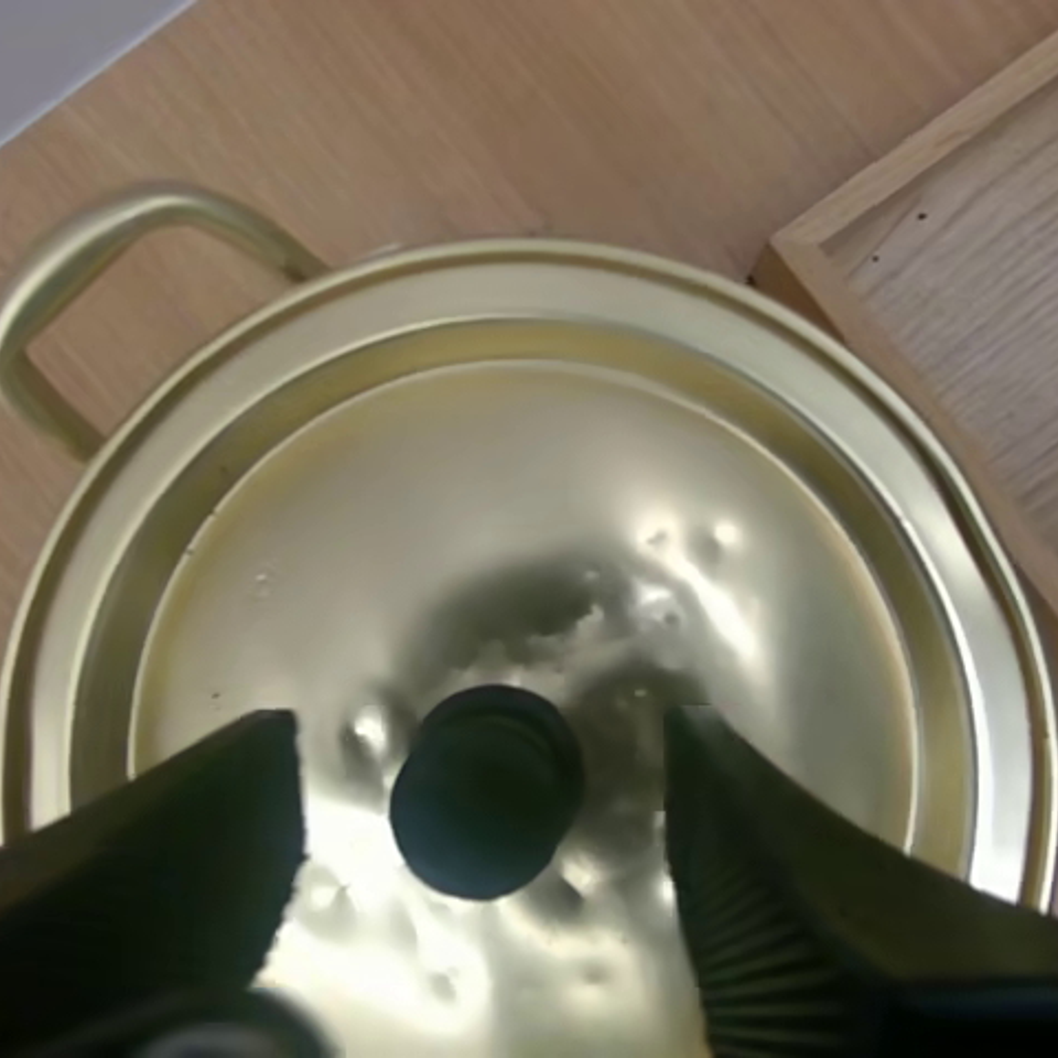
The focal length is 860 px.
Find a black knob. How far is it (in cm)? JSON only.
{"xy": [486, 794], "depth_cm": 11.1}
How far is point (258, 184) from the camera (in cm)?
22.3
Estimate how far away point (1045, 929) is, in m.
0.059
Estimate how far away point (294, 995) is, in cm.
14.1
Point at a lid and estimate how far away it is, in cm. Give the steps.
Pixel: (580, 474)
Edges: (12, 648), (1037, 648)
Span in pixels = 1037 - 12 = 1025 px
Physical span ≈ 16.7 cm
Depth = focal length * physical span / span in pixels = 860 * 16.7 / 1025 = 14.0 cm
